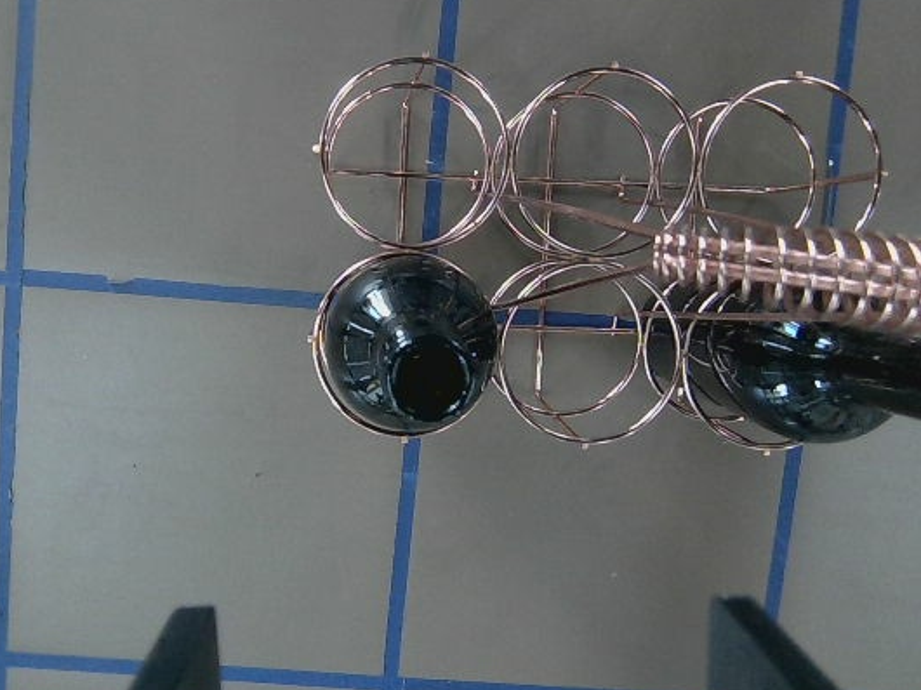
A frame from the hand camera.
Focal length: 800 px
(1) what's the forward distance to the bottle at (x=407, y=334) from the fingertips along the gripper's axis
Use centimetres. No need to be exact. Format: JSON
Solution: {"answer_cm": 8}
